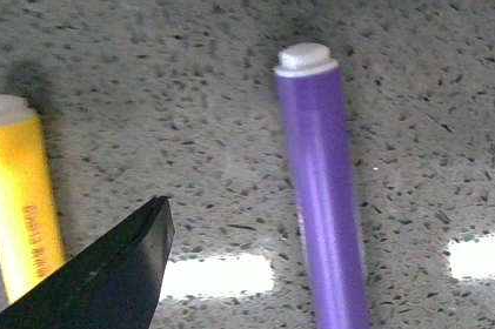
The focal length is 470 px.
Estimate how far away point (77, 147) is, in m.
0.14
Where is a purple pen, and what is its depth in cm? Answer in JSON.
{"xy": [308, 76], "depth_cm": 11.4}
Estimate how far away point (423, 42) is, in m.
0.12
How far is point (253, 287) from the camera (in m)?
0.14
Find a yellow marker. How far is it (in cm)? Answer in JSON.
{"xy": [5, 134], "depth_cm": 12.3}
